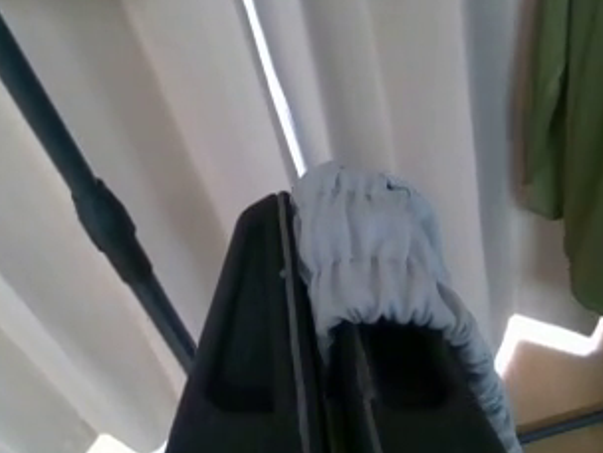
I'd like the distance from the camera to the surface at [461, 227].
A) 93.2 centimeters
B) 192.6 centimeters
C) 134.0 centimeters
A)

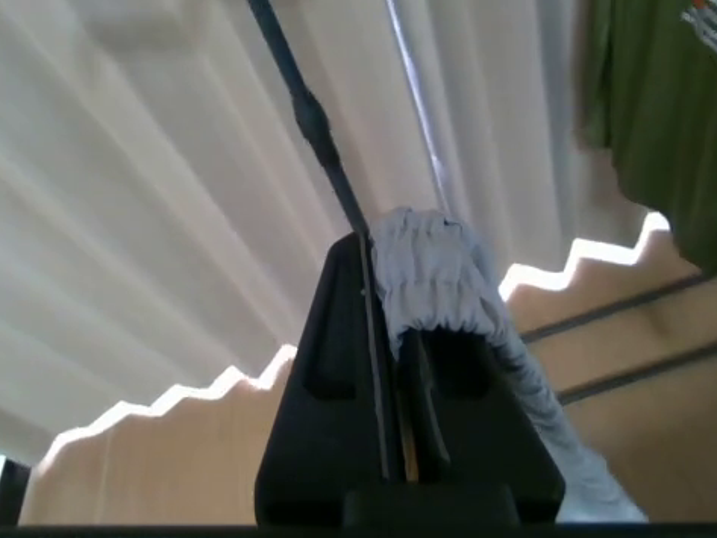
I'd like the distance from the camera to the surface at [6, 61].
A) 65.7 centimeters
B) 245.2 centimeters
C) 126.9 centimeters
A)

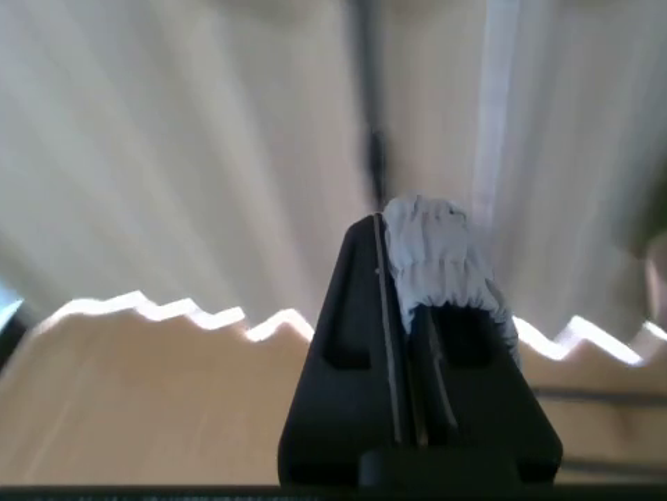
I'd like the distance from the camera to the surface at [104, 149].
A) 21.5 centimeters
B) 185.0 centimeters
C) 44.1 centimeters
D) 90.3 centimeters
D)

